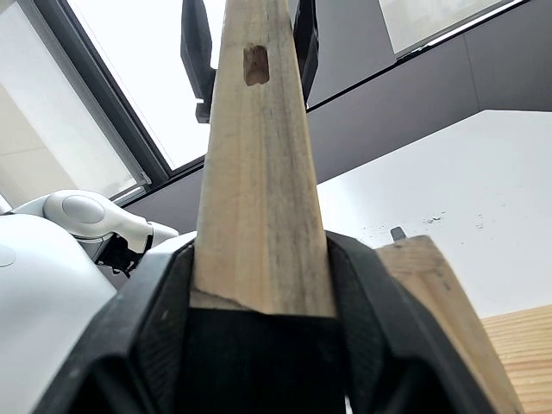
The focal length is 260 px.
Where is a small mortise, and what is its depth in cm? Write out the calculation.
Location: (255, 63)
Endpoints: (243, 65), (268, 65)
Size in the image = 268 - 243 = 25 px
Actual size ≈ 1.2 cm
Depth = focal length × actual size / size in the image = 260 × 1.2 / 25 = 12.5 cm
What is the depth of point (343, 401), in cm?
7.4
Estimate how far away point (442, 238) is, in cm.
41.6
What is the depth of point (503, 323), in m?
0.245
